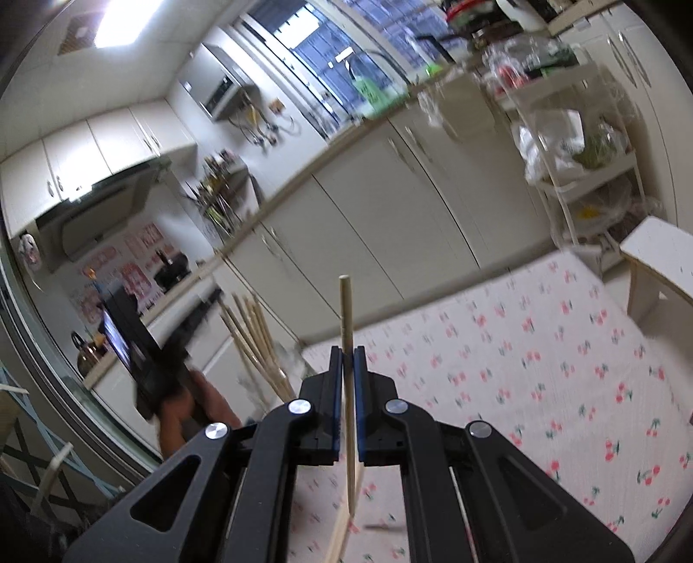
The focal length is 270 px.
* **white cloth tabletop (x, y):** (542, 368)
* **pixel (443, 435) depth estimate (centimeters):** 6.6
